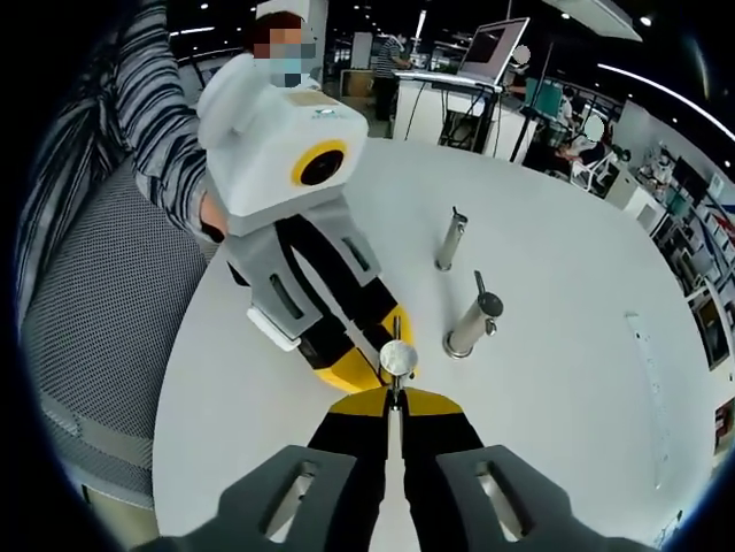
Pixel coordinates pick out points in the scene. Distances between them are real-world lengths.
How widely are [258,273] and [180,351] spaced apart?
0.150 m

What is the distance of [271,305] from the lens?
0.354 ft

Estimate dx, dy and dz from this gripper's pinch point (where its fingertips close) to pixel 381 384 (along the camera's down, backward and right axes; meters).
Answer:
(-0.003, -0.004, -0.005)

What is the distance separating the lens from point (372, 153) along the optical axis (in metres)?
0.416

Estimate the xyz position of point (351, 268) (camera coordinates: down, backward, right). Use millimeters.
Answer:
(-7, -143, -18)

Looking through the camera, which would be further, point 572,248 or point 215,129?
point 572,248

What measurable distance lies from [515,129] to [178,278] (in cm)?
215.1

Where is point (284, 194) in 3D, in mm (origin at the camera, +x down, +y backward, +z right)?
(-39, -98, -44)

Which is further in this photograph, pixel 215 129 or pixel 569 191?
pixel 569 191

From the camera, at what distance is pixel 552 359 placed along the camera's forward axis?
0.607ft

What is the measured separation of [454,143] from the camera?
2.220 metres

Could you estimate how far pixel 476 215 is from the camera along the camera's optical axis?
0.314 m

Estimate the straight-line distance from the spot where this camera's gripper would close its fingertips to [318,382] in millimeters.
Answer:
66

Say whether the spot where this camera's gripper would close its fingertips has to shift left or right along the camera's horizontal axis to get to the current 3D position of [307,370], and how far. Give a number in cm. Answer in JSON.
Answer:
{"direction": "left", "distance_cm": 6.1}

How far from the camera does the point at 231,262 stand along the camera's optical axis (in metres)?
0.105

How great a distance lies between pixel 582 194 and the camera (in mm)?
477

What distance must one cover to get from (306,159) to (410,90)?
1.978 metres

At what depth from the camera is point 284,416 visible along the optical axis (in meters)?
0.144

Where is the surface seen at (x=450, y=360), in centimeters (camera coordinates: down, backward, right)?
(6.4, -18.4, 5.5)

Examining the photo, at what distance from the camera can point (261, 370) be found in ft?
0.535

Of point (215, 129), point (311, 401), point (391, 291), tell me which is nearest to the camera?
point (215, 129)

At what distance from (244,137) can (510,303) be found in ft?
0.829

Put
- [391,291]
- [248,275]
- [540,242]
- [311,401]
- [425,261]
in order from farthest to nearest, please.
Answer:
[540,242] → [425,261] → [391,291] → [311,401] → [248,275]

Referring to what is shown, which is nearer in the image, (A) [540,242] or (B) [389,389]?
(B) [389,389]

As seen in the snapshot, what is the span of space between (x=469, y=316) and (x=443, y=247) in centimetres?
9.0

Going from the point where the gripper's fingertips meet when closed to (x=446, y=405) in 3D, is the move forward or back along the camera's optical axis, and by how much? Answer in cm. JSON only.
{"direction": "back", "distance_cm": 3.7}
